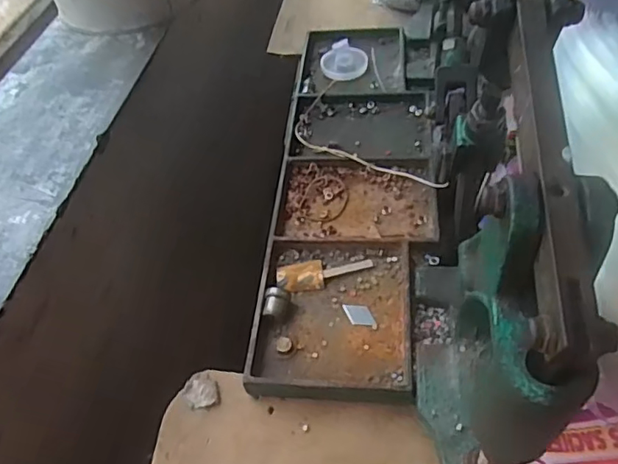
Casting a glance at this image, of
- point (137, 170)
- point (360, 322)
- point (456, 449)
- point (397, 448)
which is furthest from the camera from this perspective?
point (137, 170)

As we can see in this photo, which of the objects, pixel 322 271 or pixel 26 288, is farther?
pixel 322 271

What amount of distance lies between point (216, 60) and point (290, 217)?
0.395m

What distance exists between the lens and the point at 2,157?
0.495 meters

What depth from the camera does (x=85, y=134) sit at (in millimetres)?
504

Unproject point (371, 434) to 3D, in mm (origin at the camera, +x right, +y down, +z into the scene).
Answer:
(47, 152, 404)

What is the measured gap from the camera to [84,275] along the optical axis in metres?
0.493

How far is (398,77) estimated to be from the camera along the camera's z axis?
64.4 centimetres

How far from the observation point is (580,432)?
0.360m

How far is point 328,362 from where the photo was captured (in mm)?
429

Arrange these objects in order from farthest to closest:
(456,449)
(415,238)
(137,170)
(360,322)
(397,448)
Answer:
(137,170) → (415,238) → (360,322) → (397,448) → (456,449)

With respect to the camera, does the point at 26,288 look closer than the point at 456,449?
No

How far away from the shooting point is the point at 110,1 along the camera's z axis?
591 mm

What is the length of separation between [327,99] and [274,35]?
0.218 m

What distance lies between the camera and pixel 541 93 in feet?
0.779

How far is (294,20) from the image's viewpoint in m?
0.810

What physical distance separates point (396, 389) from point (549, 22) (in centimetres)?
26.1

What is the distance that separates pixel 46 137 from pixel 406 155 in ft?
1.157

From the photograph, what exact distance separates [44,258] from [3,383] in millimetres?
98

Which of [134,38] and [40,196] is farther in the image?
[134,38]

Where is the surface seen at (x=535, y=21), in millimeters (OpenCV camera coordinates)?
(111, -103, 263)

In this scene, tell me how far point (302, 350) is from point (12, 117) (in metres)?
0.368

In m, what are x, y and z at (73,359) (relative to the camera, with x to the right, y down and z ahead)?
(-0.213, 0.116, 0.488)
